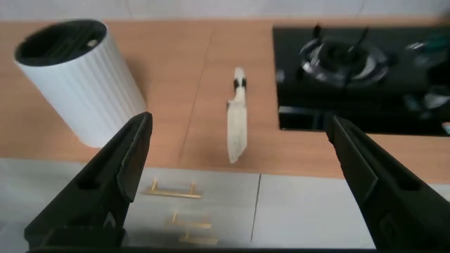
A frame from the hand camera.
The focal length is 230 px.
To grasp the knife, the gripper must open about 0.042 m.
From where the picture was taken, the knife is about 0.481 m away.
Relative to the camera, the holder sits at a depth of 0.344 m.
